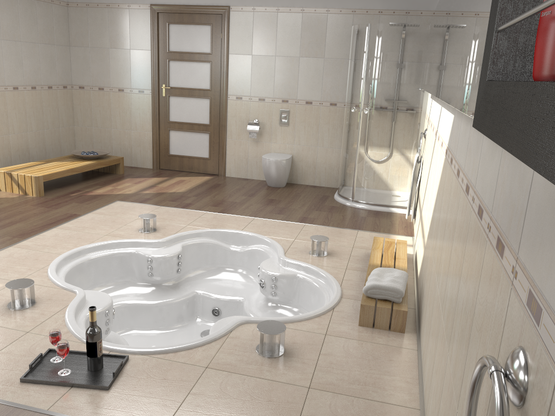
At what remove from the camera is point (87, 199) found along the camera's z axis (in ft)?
16.9

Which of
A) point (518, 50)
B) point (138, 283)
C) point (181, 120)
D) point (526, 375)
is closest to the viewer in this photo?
point (518, 50)

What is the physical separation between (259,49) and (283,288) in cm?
354

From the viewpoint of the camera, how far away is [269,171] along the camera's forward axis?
597cm

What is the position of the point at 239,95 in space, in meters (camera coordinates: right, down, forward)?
(-0.49, -1.44, 6.30)

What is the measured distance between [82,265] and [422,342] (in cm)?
249

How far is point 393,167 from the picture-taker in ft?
17.1

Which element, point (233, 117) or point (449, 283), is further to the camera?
point (233, 117)

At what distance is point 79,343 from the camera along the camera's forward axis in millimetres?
2511

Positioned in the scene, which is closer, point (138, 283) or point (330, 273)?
point (330, 273)

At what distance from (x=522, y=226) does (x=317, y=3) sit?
5.46 metres

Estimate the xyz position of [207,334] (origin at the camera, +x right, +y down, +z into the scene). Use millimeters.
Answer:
(-554, 993, 3880)

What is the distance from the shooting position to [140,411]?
2039mm

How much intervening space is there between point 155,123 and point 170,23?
129cm

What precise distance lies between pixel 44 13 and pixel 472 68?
6.34 meters

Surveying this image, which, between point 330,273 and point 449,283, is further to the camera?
point 330,273

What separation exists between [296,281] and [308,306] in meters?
0.20

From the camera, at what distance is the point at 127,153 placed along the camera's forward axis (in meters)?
6.89

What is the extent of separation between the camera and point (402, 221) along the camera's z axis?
4.95 metres

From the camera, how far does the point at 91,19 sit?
6537mm

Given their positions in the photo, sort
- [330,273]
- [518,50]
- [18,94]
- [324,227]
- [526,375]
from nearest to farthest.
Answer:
[518,50] → [526,375] → [330,273] → [324,227] → [18,94]

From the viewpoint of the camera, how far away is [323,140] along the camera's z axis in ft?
20.3

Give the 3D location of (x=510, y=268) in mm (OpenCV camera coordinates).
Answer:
(460, 119, 979)
